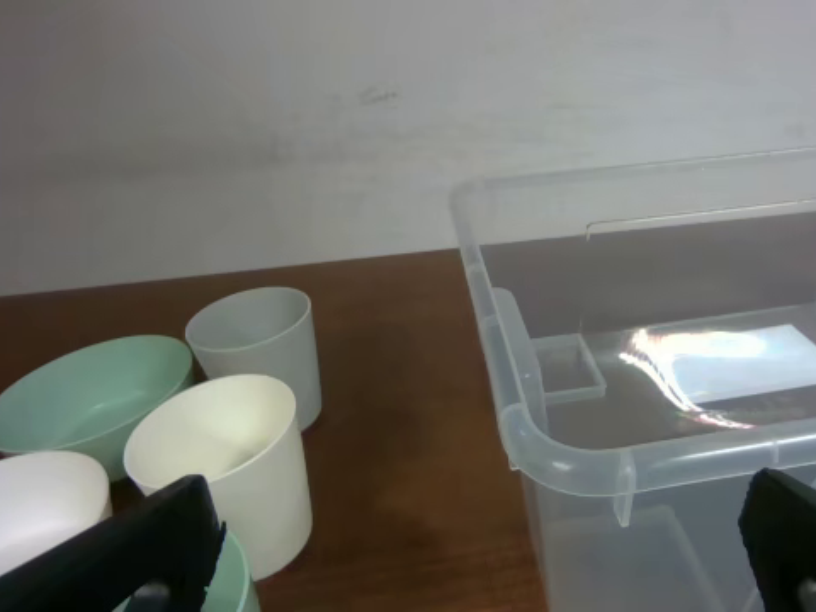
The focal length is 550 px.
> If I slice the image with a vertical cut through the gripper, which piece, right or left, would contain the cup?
Left
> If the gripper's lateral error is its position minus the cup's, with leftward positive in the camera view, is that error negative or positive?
Negative
